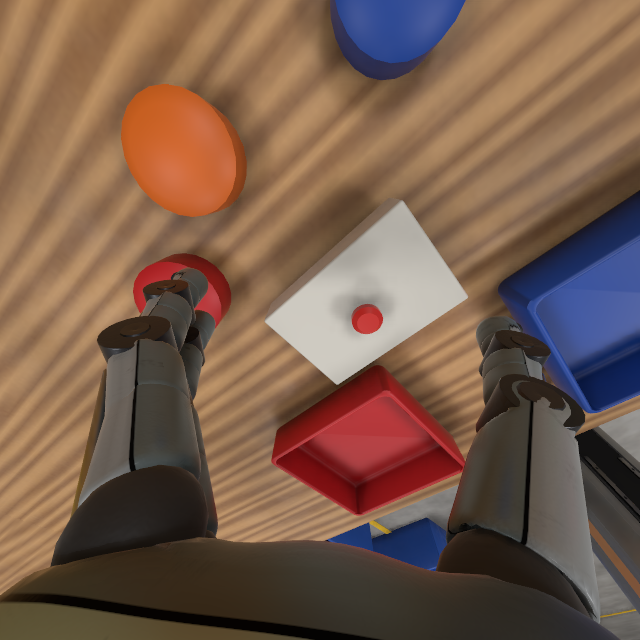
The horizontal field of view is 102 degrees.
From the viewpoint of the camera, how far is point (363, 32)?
13.9 cm

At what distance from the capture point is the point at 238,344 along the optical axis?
274 millimetres

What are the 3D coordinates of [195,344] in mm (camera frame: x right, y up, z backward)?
(-54, -11, -112)

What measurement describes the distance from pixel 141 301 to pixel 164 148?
0.116m

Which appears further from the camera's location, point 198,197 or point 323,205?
point 323,205

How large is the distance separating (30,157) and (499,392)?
331mm

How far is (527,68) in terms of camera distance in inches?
6.66

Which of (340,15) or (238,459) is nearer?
(340,15)

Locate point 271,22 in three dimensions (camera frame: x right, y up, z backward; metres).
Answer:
(-0.030, 0.186, -0.160)

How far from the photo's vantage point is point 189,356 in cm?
10.3

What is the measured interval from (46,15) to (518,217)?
1.164ft

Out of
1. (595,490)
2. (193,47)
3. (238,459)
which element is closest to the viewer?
(193,47)

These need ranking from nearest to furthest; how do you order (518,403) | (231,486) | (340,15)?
(518,403) < (340,15) < (231,486)

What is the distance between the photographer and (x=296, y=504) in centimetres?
42.4

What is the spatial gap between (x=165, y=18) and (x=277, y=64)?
71 mm

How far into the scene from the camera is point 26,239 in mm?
223

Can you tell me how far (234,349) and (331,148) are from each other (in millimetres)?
208

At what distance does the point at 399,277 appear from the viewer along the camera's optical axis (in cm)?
18.3

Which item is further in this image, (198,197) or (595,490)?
(595,490)

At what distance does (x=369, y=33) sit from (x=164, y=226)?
193 mm

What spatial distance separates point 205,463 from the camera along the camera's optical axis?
0.070 meters

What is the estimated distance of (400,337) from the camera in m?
0.207

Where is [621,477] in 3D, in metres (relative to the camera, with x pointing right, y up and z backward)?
(0.647, -0.338, -0.548)
